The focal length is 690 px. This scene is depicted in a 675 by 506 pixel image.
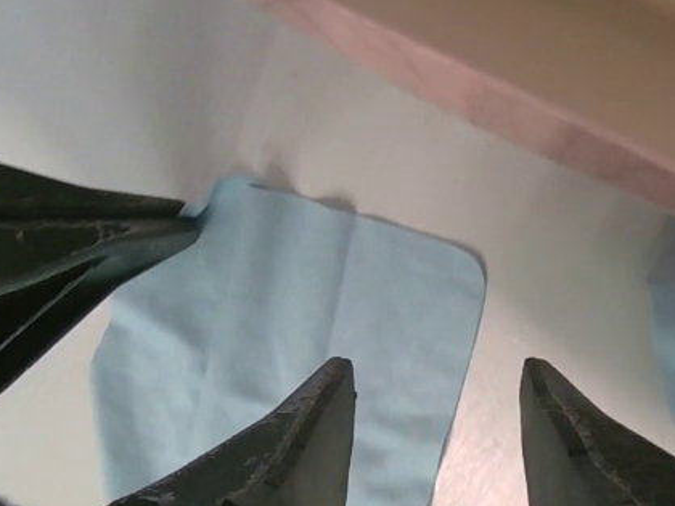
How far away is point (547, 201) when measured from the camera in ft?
0.560

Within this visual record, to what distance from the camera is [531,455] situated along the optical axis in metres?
0.125

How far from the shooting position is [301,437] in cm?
9.9

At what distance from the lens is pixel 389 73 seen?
141mm

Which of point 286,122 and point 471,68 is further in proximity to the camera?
point 286,122

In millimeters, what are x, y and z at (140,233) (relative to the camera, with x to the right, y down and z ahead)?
(-54, -5, 204)

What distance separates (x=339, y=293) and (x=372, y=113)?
0.052m

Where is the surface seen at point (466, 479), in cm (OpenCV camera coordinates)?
(3.6, 6.3, 18.5)

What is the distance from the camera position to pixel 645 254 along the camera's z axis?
15.8 centimetres

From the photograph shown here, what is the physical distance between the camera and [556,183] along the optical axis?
169 mm

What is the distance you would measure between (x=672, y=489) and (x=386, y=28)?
9.8 cm

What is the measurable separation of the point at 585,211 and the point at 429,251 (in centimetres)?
4.4

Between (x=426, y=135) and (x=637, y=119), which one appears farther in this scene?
(x=426, y=135)

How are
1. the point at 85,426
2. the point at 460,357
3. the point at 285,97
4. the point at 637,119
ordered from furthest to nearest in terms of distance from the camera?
the point at 85,426 > the point at 285,97 > the point at 460,357 > the point at 637,119

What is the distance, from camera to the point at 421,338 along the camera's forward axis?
191 millimetres

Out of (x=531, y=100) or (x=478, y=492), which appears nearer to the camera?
(x=531, y=100)

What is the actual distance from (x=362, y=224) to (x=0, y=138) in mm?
159

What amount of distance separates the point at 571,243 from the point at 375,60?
0.221ft

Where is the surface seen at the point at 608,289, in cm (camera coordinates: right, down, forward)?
(6.7, 0.9, 16.3)

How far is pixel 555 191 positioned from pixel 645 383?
5.3 cm

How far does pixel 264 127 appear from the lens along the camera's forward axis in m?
0.217

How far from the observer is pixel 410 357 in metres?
0.193

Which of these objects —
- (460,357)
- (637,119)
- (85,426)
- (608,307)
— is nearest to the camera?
(637,119)
